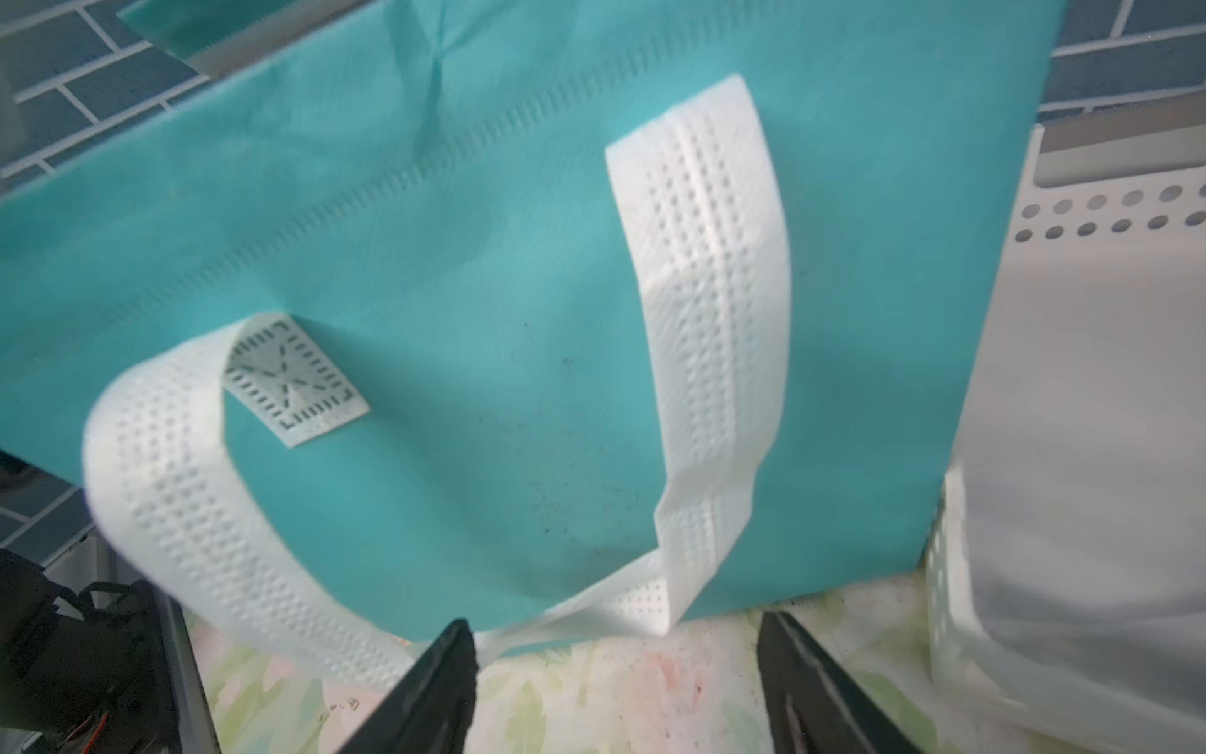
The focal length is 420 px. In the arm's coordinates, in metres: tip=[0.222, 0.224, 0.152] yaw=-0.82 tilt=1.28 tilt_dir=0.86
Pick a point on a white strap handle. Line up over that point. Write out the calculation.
White strap handle: at (711, 280)
Where the gripper would land: (720, 746)
Offset right in the image ≈ 0.039 m, after correcting for the viewing angle (in raw pixels, the point is left of the landing spot)
Offset up in the image ≈ 0.028 m
Image right, in the arm's axes = (cos(yaw), sin(yaw)) = (cos(-0.82), sin(-0.82)) = (0.682, -0.731)
Image up, in the arm's axes = (-sin(yaw), cos(yaw)) = (0.731, 0.682)
Move = offset right × image right + offset up × image up = 0.039 × (0.682, -0.731) + 0.028 × (0.731, 0.682) = (0.047, -0.009) m
New position = tip + move = (0.222, 0.224) + (0.047, -0.009) = (0.269, 0.215) m
Length of the move = √(0.047² + (-0.009)²) = 0.048 m
Lined up before the move (within 0.02 m)? 0.048 ≥ 0.02, so no
